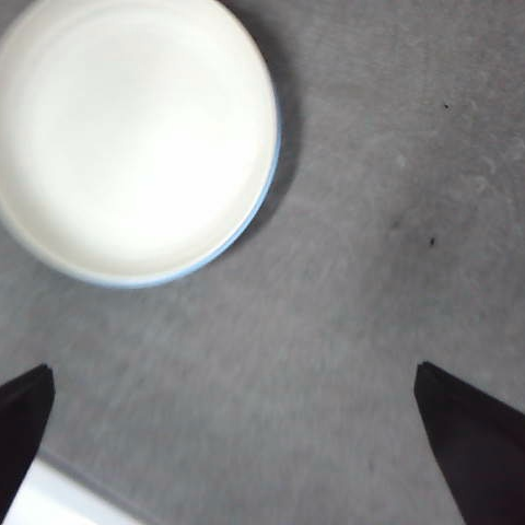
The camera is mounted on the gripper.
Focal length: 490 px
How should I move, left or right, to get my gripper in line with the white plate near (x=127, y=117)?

Left.

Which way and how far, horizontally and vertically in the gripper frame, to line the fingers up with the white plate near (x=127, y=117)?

Left: 7.5 cm / up: 4.1 cm.

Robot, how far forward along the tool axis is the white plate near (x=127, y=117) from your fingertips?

25.7 cm.

